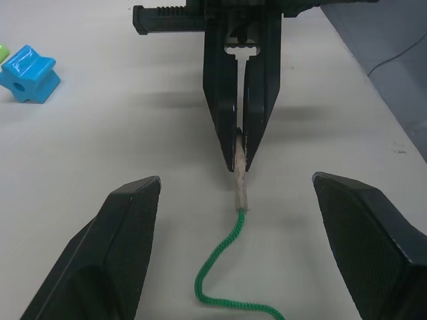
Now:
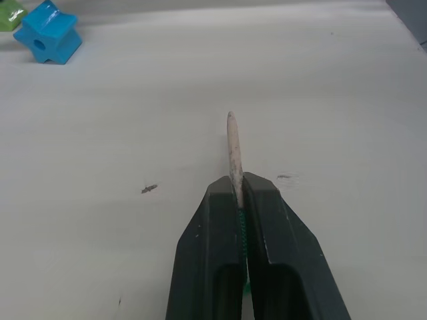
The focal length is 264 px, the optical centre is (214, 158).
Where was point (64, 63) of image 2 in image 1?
[43, 102]
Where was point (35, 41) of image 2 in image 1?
[15, 84]
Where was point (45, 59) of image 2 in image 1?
[24, 99]
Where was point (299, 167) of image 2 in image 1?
[259, 198]
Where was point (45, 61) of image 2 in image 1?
[24, 101]
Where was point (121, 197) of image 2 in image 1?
hidden
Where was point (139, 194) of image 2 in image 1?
hidden
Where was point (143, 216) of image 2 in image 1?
hidden
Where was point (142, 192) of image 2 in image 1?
hidden
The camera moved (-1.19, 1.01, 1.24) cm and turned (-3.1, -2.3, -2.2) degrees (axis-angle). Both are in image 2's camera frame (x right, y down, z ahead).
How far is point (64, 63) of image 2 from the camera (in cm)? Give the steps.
In image 1: (43, 102)
Lens distortion: small
With the camera's turn undone = (43, 102) rotated by (3.1, 2.3, 2.2) degrees = (58, 82)
Shift in y = 82 − 63 = 19 px
Pixels from centre = 82 − 158 = -76 px
Depth = (focal length × move down − pixels from centre × move ahead) ÷ shift = (264 × 1.01 − (-76) × 1.24) ÷ 19 = (266.64 − (-94.24)) ÷ 19 = 360.88 ÷ 19 = 19.0 cm
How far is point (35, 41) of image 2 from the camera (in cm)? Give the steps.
In image 1: (15, 84)
Lens distortion: small
With the camera's turn undone = (15, 84) rotated by (3.1, 2.3, 2.2) degrees = (31, 63)
Shift in y = 63 − 41 = 22 px
Pixels from centre = 63 − 158 = -95 px
Depth = (focal length × move down − pixels from centre × move ahead) ÷ shift = (264 × 1.01 − (-95) × 1.24) ÷ 22 = (266.64 − (-117.8)) ÷ 22 = 384.44 ÷ 22 = 17.5 cm
